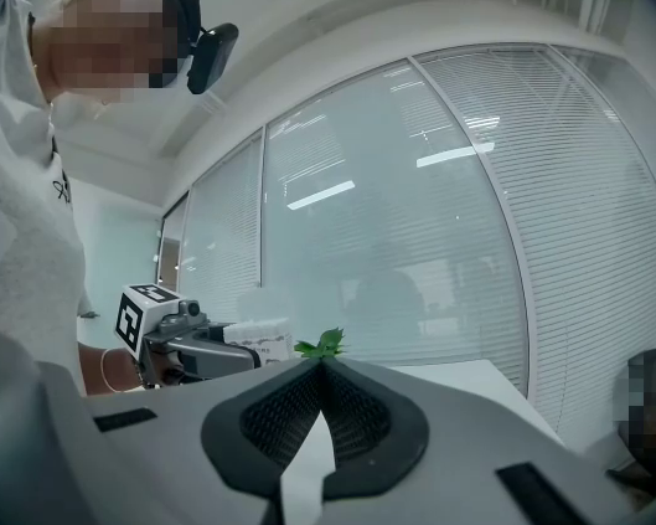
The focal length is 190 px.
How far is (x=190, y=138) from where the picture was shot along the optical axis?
6.795ft

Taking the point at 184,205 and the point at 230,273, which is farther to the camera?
the point at 184,205

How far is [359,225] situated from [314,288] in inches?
12.60

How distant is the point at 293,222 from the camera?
895mm

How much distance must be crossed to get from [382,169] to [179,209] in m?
2.270

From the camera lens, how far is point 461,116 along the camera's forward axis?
59.8cm

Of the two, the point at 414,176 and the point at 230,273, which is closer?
the point at 414,176

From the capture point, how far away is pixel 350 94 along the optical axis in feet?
2.908

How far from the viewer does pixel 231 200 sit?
1191 millimetres

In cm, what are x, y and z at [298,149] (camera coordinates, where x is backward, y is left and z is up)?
(-97.6, 16.8, 64.6)

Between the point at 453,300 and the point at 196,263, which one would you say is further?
the point at 196,263

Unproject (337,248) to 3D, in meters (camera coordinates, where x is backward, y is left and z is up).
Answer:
(-0.766, -0.041, 0.056)

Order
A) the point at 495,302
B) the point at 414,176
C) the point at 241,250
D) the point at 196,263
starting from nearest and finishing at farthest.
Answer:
the point at 495,302 → the point at 414,176 → the point at 241,250 → the point at 196,263

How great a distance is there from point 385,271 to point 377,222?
190 mm

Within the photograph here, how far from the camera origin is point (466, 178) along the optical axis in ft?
1.890

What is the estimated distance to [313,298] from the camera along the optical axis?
0.781 m

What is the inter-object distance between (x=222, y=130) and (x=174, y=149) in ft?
4.838

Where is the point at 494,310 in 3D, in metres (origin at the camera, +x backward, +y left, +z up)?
(-0.485, -0.538, -0.155)

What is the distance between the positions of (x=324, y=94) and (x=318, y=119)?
0.242m

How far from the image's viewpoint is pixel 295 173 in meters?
0.947

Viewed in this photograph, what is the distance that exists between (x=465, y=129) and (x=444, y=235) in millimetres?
484

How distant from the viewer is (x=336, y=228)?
2.567 ft

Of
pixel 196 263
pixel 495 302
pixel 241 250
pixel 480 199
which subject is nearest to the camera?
pixel 495 302
